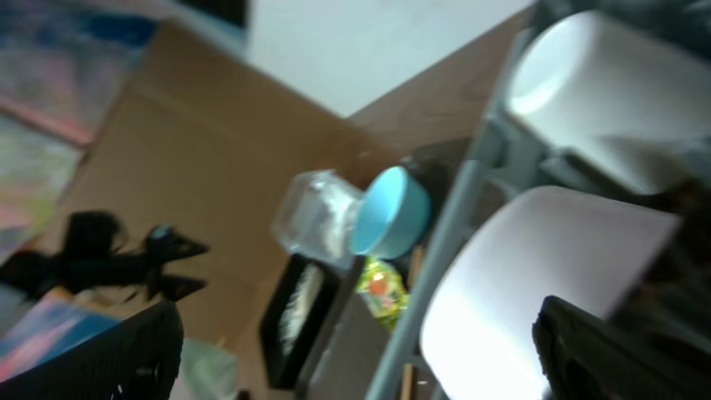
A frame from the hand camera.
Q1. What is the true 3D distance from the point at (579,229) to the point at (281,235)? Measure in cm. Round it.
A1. 61 cm

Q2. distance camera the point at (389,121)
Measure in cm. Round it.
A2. 75 cm

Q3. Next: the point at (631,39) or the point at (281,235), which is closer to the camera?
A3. the point at (631,39)

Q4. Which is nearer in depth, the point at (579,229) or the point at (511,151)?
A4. the point at (579,229)

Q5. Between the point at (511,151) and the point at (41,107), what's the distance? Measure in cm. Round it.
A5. 120 cm

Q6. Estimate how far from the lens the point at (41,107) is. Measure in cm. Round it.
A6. 95 cm

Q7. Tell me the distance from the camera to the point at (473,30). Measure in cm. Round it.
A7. 54 cm

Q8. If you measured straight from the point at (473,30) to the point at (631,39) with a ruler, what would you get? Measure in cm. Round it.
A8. 42 cm

